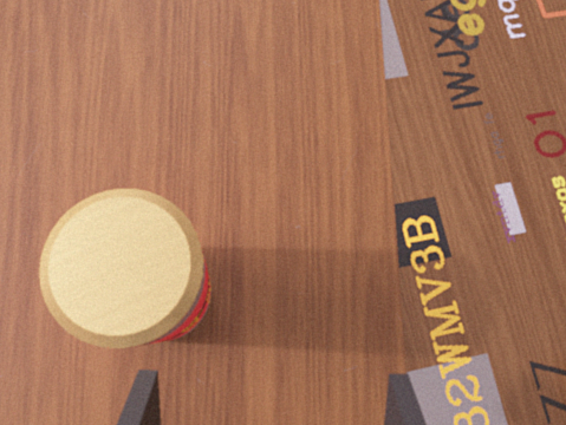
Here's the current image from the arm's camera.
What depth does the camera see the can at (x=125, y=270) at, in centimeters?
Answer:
17.4 cm.
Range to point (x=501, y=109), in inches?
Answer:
13.9 in.
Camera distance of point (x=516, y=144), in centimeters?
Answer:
34.9 cm.
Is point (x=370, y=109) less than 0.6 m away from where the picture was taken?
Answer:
Yes.
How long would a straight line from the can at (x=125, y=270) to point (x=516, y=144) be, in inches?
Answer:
10.9 in.
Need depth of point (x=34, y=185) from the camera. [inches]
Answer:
12.2 in.
